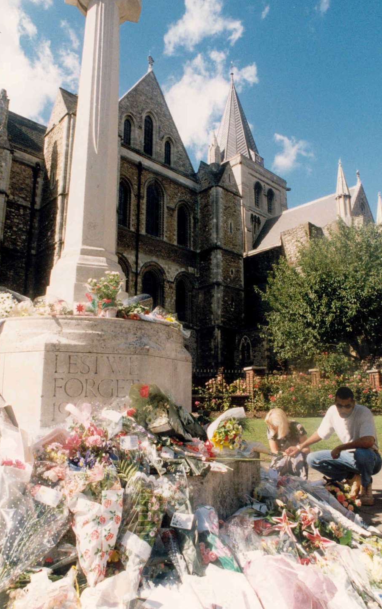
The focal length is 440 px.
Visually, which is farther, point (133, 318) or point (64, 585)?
point (133, 318)

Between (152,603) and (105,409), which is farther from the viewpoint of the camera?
(105,409)

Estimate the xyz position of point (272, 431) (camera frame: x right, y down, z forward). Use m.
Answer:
(0.95, 1.48, 5.12)

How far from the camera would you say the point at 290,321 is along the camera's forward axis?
20560mm

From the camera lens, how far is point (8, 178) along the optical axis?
18.8 m

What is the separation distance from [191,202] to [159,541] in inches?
935

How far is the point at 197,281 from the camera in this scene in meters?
24.7

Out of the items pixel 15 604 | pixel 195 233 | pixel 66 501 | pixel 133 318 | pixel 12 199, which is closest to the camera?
pixel 15 604

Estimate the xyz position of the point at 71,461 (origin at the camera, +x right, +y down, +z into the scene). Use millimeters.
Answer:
(-820, 1080, 3006)

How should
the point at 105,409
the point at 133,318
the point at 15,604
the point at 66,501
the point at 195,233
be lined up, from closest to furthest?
the point at 15,604, the point at 66,501, the point at 105,409, the point at 133,318, the point at 195,233

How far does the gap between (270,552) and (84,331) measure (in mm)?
2412

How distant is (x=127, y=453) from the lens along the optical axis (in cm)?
319

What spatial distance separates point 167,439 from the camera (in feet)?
11.9

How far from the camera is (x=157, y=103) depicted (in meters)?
25.5

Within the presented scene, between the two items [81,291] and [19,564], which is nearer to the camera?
[19,564]

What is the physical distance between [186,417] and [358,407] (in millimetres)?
2078

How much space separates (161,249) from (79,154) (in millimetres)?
17263

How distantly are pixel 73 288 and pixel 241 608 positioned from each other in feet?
12.2

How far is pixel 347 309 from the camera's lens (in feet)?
64.1

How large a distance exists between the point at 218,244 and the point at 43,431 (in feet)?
70.5

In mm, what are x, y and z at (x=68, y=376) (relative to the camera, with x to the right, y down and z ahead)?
(-1108, 656, 3985)

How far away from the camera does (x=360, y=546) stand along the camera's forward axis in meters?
3.42

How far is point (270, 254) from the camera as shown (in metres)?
26.8
